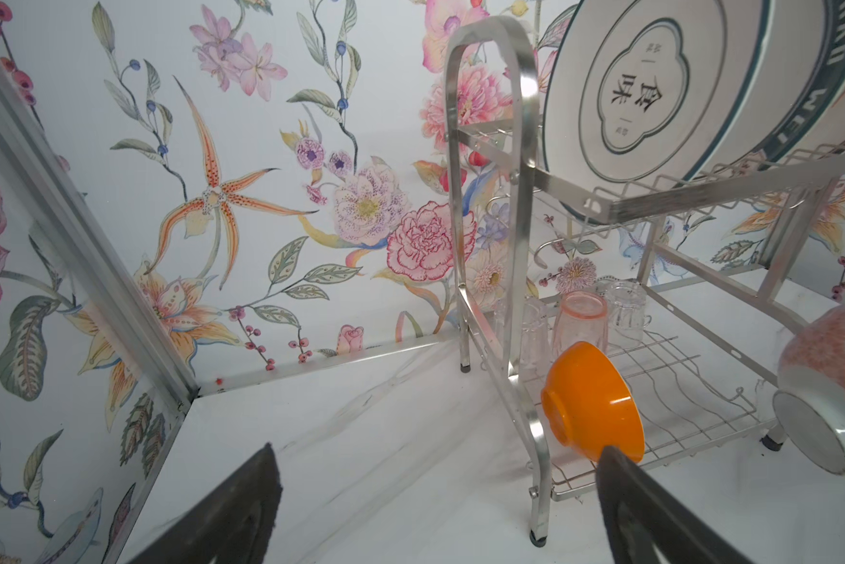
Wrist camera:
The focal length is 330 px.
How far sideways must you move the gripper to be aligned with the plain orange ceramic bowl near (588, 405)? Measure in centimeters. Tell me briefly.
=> Just about 14.2 cm right.
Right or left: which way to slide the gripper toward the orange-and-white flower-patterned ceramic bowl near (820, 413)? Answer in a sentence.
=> The answer is right.
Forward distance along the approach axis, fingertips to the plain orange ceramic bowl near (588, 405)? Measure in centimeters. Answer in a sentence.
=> The plain orange ceramic bowl near (588, 405) is 15.8 cm ahead.
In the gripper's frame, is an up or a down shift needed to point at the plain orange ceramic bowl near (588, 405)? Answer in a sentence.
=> In the gripper's frame, the vertical direction toward the plain orange ceramic bowl near (588, 405) is down.
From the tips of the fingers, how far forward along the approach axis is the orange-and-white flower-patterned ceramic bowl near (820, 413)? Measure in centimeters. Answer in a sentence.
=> That'd be 7.2 cm.
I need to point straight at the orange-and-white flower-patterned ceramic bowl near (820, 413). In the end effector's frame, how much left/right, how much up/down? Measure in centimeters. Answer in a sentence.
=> The in-plane displacement from the gripper axis to the orange-and-white flower-patterned ceramic bowl near (820, 413) amounts to 22.3 cm right and 6.0 cm down.
